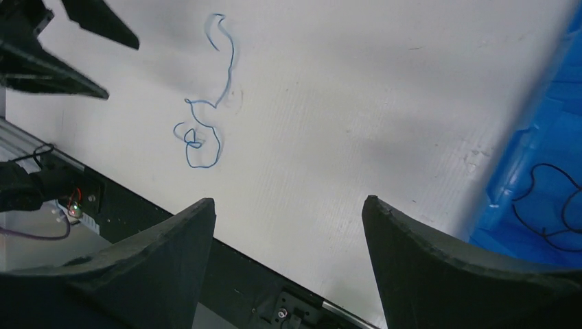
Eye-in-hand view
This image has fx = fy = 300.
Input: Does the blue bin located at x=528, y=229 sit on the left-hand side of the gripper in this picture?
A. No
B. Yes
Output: A.
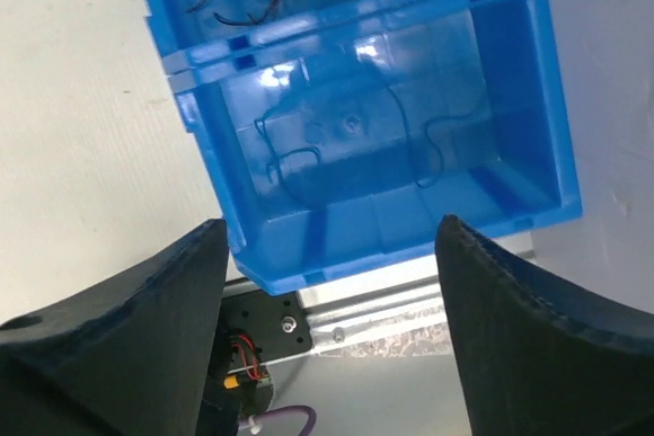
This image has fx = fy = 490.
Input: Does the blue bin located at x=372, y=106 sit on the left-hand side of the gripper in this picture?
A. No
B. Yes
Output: A.
